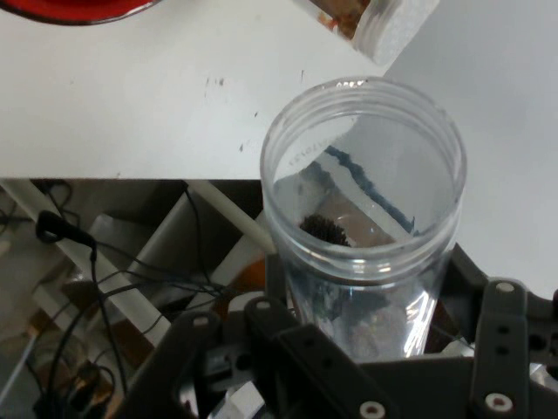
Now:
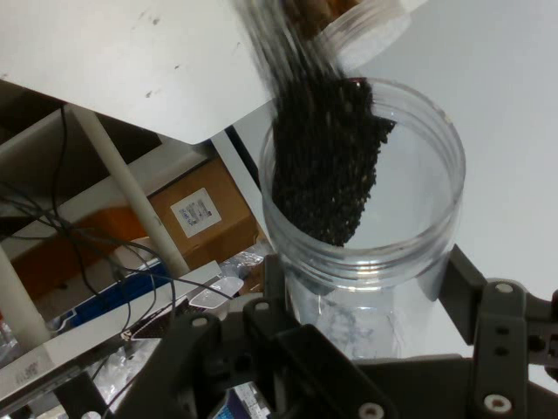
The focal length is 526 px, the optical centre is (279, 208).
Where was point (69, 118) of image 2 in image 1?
[195, 198]
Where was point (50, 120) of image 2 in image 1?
[180, 205]
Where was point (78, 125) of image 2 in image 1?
[203, 200]
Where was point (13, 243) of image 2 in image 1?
hidden
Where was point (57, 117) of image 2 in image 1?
[185, 200]
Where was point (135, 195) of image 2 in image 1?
[269, 244]
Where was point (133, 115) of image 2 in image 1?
[235, 171]
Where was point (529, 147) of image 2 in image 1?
out of view
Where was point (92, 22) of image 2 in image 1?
[168, 104]
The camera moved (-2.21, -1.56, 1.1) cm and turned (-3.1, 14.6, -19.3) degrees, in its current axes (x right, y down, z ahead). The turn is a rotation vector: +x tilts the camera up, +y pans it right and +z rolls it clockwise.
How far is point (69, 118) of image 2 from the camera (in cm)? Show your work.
Match in image 1: (195, 198)
Lens distortion: small
Without the rotation = (195, 198) rotated by (3.1, -14.6, 19.3) degrees = (64, 115)
Shift in x = 64 - 69 = -5 px, too small to triangulate
Estimated depth: about 123.3 cm
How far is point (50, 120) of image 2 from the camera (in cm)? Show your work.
Match in image 1: (180, 205)
Lens distortion: small
Without the rotation = (180, 205) rotated by (3.1, -14.6, 19.3) degrees = (45, 116)
Shift in x = 45 - 50 = -5 px, too small to triangulate
Estimated depth: about 122.7 cm
